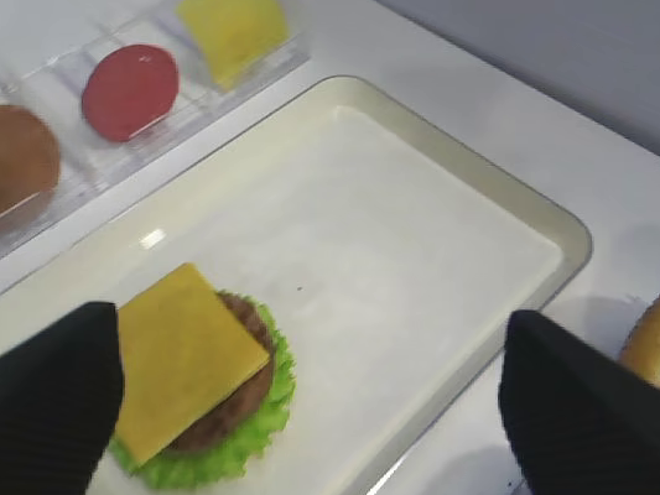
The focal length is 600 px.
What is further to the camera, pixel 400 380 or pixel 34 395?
pixel 400 380

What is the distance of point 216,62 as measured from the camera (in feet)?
1.655

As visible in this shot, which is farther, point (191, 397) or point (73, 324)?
point (191, 397)

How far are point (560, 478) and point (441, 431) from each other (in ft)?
0.883

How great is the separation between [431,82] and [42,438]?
48.6 centimetres

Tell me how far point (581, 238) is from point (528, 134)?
4.59 inches

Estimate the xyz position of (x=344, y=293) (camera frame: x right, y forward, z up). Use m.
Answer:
(0.010, 0.410, -0.031)

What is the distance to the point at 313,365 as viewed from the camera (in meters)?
0.382

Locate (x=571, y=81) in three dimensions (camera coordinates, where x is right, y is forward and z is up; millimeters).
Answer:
(194, 485, 134)

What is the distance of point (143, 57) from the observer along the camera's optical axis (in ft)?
1.494

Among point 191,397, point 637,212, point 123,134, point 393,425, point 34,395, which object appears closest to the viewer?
point 34,395

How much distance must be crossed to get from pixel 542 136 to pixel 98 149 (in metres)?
0.363

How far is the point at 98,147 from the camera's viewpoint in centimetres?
49.8

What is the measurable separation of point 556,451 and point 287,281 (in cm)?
32.2

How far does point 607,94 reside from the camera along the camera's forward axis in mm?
468

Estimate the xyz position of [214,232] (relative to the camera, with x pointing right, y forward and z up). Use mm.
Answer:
(-85, 443, 11)

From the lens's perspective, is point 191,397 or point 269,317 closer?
point 191,397

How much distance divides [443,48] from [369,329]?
293 millimetres

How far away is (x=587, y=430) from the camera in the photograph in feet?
0.300

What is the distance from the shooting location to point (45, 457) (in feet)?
0.303

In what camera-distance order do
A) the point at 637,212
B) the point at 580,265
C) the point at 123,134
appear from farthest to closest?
the point at 123,134 → the point at 637,212 → the point at 580,265

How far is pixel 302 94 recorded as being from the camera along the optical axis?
49.1 centimetres

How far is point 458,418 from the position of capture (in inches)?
14.26
